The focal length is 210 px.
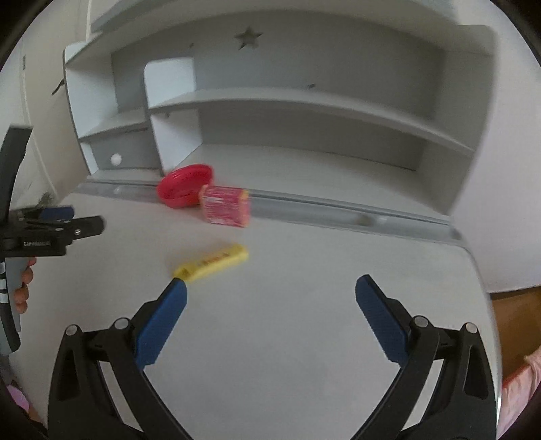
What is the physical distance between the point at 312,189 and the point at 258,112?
0.662 ft

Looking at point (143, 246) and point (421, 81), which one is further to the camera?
point (421, 81)

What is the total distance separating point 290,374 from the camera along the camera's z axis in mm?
127

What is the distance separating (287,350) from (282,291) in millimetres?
56

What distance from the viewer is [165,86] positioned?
0.248m

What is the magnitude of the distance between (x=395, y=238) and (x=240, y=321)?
0.209 m

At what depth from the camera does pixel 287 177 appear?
1.073 feet

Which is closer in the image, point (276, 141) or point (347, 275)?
point (347, 275)

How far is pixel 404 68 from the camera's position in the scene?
0.245m

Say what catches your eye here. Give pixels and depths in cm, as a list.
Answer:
- carton (226, 205): 22.1 cm
- yellow tube (212, 262): 19.2 cm

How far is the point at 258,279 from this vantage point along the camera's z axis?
0.631 ft

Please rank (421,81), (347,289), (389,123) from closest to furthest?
(347,289) < (389,123) < (421,81)

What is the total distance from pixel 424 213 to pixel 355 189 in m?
0.127

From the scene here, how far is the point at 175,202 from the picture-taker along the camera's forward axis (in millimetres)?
254

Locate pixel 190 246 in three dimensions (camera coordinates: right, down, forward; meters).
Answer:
(-0.088, 0.028, 0.217)

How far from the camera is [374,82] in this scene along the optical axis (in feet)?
0.930

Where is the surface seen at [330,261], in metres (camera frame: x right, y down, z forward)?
(0.063, 0.042, 0.210)

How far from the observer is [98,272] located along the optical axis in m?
0.179
